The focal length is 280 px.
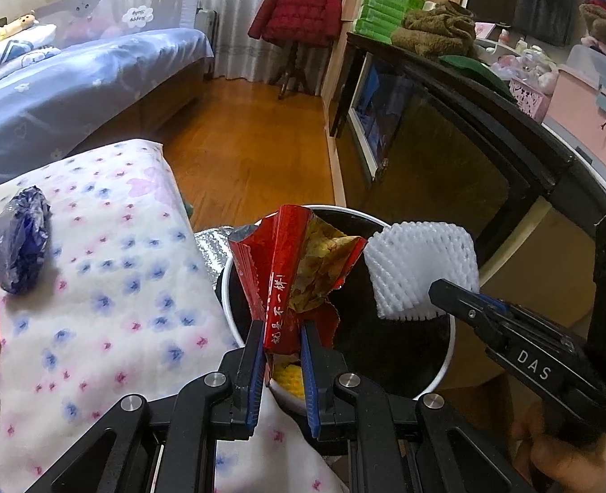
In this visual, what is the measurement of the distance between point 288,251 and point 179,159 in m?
1.164

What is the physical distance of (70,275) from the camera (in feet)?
0.453

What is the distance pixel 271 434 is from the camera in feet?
0.383

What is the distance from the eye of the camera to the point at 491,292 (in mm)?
280

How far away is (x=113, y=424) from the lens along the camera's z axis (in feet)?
0.151

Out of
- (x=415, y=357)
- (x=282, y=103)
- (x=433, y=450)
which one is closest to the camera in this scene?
(x=433, y=450)

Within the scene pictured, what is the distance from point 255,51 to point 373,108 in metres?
1.751

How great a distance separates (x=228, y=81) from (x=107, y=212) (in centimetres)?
237.0

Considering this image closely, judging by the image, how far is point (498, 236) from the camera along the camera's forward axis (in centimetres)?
25.7

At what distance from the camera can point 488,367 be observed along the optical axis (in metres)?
0.556

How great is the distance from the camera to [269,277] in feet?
0.354

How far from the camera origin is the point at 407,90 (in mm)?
503

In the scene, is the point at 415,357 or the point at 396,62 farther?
the point at 396,62

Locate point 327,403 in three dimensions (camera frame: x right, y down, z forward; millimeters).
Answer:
(7, 43, 68)

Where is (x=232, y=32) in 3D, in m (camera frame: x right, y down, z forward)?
(-0.535, -1.799, 1.749)

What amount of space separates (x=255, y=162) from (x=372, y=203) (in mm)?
721

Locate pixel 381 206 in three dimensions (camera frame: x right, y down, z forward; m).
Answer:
(0.167, -0.084, 0.570)

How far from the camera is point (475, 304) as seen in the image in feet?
0.460

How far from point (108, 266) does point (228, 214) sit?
78.5 centimetres

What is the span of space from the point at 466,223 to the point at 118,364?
0.369m

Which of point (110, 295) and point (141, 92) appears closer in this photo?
point (110, 295)

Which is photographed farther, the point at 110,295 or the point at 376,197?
the point at 376,197

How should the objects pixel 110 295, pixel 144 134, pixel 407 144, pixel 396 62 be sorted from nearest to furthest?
pixel 110 295 → pixel 407 144 → pixel 396 62 → pixel 144 134
